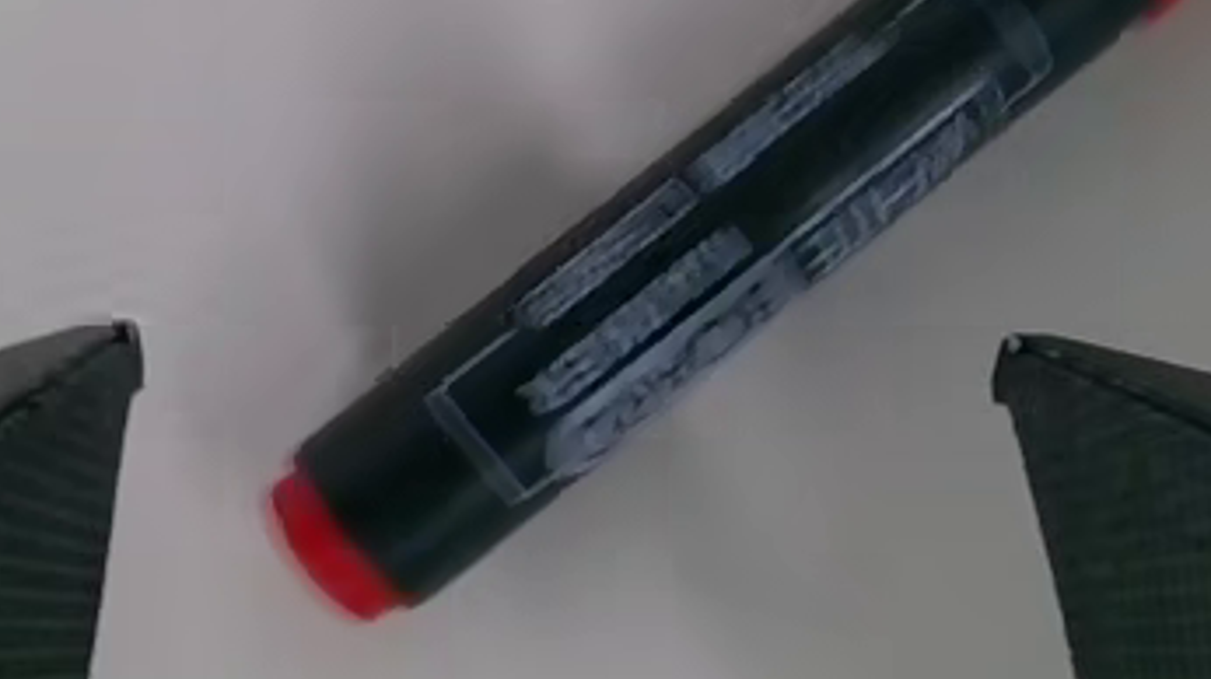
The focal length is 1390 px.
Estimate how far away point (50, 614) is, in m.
0.081
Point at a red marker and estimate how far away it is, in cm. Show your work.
Pixel: (796, 236)
Opposite edges: (780, 65), (900, 215)
Span in pixels = √((900 − 780)² + (215 − 65)²) = 192 px
Real span ≈ 1.7 cm
Distance = focal length × real span / span in pixels = 1390 × 1.7 / 192 = 12.3 cm
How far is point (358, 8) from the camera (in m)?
0.143
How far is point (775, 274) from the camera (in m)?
0.120
